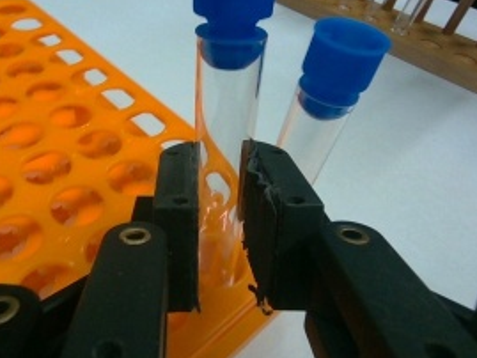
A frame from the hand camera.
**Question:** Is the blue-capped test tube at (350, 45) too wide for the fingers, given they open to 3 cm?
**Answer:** No

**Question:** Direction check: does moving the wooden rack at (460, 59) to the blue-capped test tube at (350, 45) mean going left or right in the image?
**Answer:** Left

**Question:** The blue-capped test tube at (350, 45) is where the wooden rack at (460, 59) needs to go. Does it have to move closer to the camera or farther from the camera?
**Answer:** Closer

